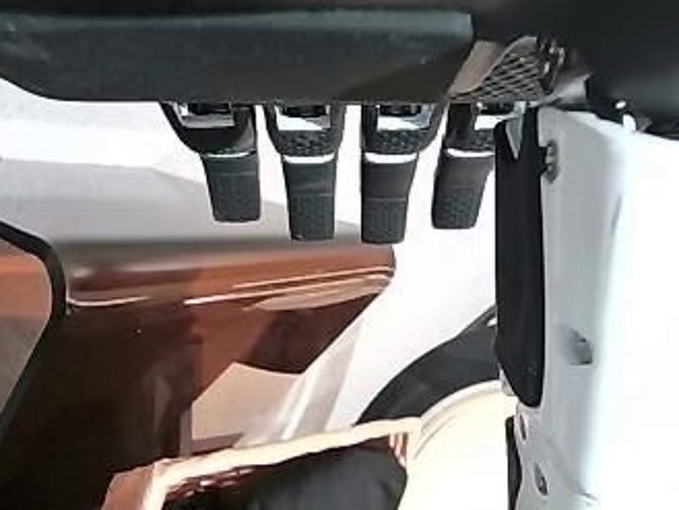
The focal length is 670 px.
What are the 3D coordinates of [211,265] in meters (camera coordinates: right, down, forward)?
(-0.076, 0.008, 0.395)

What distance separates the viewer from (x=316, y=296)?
49.2 cm

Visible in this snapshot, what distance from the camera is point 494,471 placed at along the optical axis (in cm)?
69.6

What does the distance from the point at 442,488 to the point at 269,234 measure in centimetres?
36.6

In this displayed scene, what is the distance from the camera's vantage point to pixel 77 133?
2.268ft

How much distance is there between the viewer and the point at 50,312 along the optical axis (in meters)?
0.321

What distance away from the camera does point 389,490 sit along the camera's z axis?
46.7 centimetres

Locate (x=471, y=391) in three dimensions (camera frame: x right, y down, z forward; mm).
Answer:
(133, 140, 654)

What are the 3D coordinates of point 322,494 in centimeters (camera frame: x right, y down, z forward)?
(-1.0, 15.8, 42.2)

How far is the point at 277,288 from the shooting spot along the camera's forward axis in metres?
0.447

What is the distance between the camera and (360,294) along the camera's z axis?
535mm

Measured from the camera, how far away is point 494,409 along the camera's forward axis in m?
0.676

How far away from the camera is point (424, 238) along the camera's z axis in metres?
1.202
